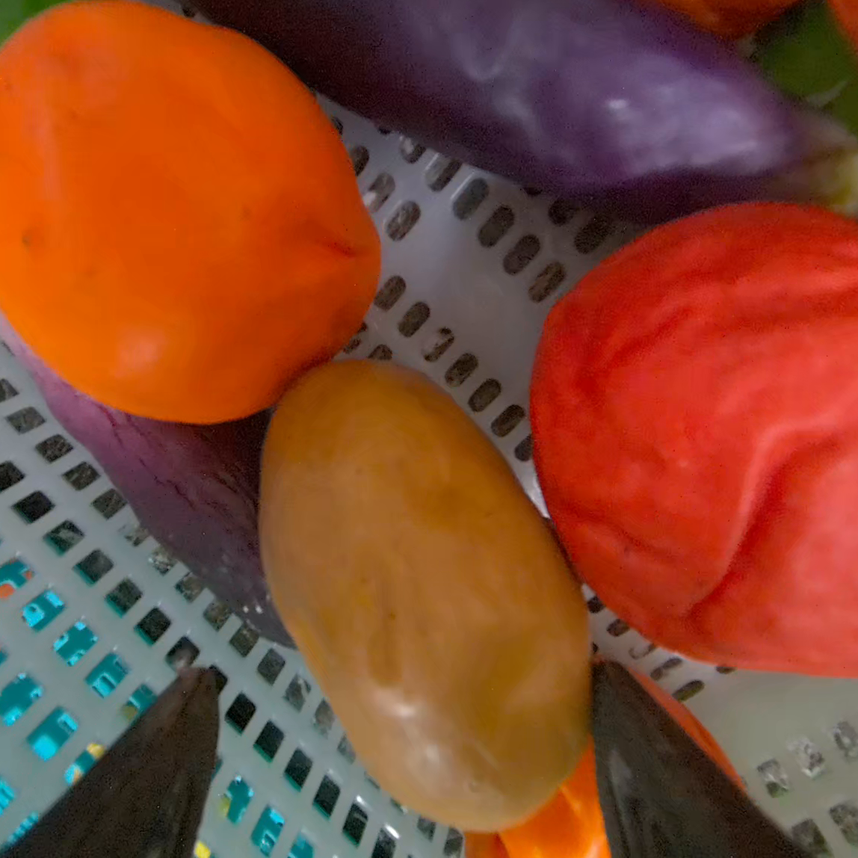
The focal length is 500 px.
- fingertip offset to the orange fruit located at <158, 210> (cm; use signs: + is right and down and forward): [-4, -8, 2]
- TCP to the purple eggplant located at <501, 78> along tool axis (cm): 4
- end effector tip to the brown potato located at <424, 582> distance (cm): 3
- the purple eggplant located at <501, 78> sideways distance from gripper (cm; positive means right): 2
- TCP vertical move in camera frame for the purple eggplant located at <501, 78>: up
